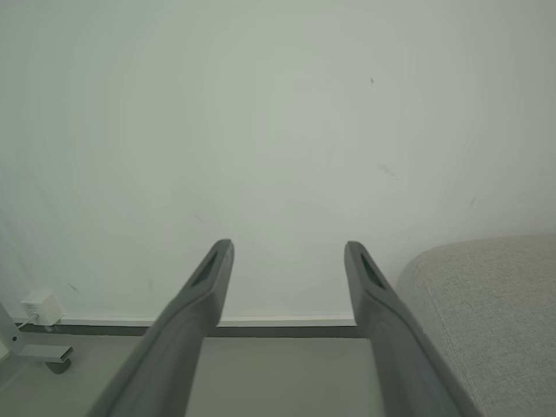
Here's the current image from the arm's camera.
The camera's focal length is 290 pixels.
In camera coordinates, the surface at (429, 229) has a depth of 0.575 metres.
Looking through the camera, the surface at (459, 212) is about 0.550 metres away.
The surface at (429, 229) and the surface at (245, 43) sit about 0.507 metres from each other.
